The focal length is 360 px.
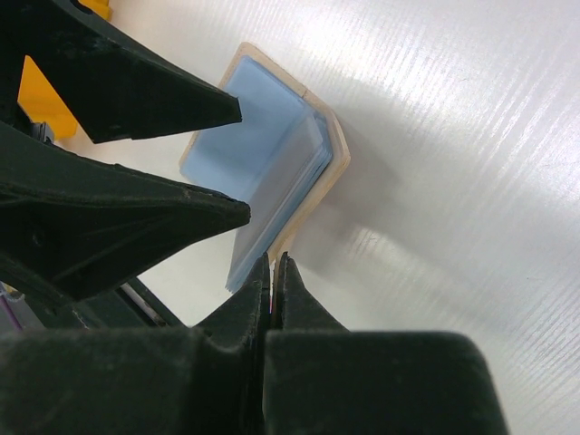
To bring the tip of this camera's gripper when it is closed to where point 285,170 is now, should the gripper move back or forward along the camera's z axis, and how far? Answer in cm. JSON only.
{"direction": "forward", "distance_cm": 4.3}

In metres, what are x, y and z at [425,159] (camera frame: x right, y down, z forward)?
(0.071, -0.032, 0.189)

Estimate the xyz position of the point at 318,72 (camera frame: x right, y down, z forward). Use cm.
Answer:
(1.6, -8.8, 21.2)

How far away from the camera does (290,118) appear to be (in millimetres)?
218

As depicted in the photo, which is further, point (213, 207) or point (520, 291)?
point (520, 291)

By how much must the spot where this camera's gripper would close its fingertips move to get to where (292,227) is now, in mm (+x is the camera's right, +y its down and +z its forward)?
(6, -16, 14)

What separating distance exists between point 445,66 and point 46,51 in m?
0.18

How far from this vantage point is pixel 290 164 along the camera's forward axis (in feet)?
0.61

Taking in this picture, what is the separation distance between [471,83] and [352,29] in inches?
2.85

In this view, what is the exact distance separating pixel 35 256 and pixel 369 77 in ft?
0.58

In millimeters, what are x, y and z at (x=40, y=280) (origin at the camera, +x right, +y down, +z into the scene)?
(-84, 20, 117)

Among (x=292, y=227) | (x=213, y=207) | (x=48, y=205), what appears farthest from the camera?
(x=292, y=227)

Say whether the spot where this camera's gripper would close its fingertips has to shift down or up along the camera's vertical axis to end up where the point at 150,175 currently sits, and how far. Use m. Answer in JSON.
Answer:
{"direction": "up", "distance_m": 0.035}

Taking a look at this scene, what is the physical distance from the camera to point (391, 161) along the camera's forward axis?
0.20 metres

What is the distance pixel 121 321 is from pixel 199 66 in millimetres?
248

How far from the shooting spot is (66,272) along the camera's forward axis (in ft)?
0.41

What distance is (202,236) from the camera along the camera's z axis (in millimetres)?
154

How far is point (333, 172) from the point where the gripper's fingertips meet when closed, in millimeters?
46

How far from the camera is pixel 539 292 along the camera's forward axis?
0.17 meters

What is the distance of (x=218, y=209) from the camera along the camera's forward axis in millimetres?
145

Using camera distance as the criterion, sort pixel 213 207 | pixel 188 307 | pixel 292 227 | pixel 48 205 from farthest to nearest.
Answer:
pixel 188 307 → pixel 292 227 → pixel 213 207 → pixel 48 205

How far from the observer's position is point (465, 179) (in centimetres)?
18.1

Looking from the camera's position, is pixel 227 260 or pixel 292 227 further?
pixel 227 260

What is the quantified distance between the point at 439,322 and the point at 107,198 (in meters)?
0.18

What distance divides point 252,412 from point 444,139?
0.17m

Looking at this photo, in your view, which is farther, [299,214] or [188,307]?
[188,307]

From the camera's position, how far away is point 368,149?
0.667 feet
